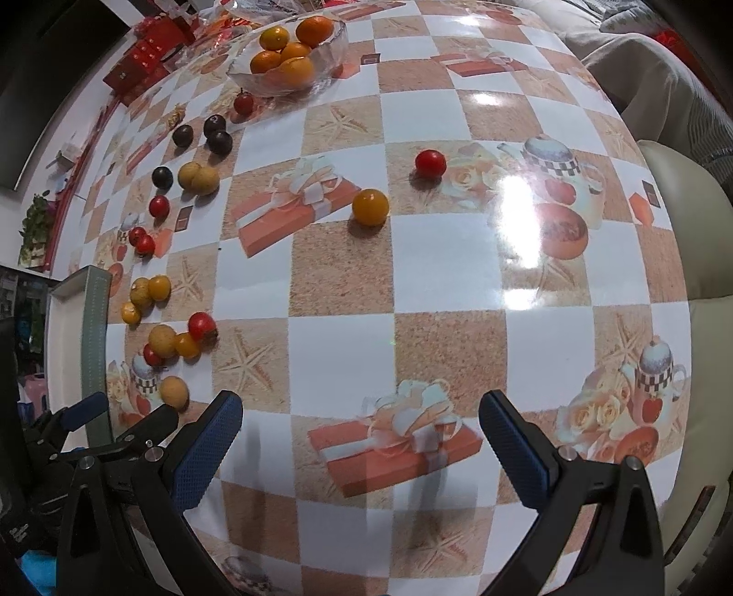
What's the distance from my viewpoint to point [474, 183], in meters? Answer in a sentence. The distance from the camera to point [474, 183] is 0.165 m.
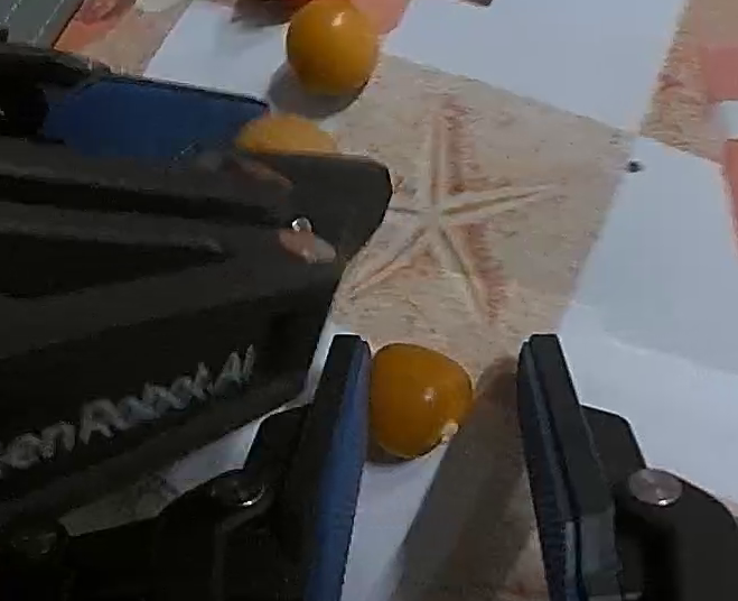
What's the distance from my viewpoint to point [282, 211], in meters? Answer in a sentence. The distance from the camera to point [282, 211] is 0.088 m.
